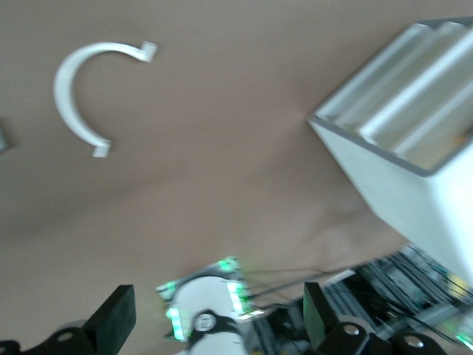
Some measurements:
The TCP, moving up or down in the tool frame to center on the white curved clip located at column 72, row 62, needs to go 0.211 m up.
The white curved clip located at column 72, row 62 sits 0.411 m from the gripper's fingertips.
